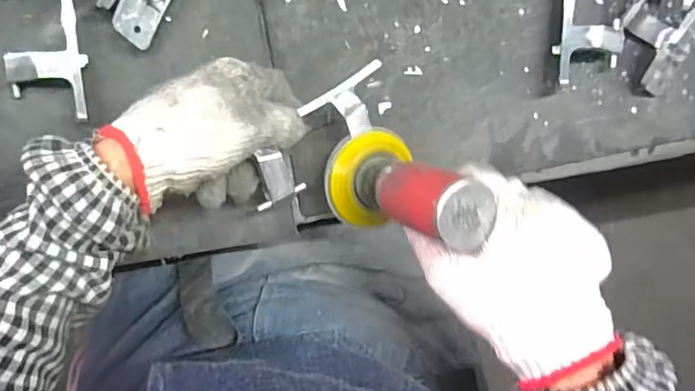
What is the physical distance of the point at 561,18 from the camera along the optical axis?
43.5 centimetres

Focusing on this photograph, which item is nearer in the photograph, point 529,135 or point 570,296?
point 570,296

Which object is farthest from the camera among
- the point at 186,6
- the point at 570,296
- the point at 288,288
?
the point at 288,288

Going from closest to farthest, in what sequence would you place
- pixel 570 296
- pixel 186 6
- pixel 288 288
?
pixel 570 296 < pixel 186 6 < pixel 288 288

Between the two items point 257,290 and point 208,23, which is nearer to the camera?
point 208,23

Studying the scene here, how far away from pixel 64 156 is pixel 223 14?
16.7 centimetres

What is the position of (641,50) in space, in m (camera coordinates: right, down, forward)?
(0.244, -0.122, 0.456)

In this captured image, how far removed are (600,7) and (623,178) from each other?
1.17 metres

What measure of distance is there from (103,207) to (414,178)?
0.18 m

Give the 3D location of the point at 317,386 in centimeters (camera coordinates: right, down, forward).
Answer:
(-1.5, 9.2, 27.2)

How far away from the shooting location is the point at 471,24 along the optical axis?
0.43 m

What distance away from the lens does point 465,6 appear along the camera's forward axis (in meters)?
0.43

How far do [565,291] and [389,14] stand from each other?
23.8cm

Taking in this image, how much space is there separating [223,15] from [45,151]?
169mm

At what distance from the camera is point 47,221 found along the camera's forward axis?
284 millimetres

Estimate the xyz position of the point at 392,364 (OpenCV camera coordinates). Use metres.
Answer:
(0.024, 0.092, 0.309)

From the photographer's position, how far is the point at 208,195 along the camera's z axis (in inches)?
14.37

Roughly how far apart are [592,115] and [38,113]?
0.44 metres

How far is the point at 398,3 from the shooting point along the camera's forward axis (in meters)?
0.42

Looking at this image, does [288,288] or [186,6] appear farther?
[288,288]

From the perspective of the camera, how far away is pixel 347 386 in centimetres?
27.4

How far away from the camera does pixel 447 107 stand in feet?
1.44

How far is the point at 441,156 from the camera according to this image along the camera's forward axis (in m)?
0.44
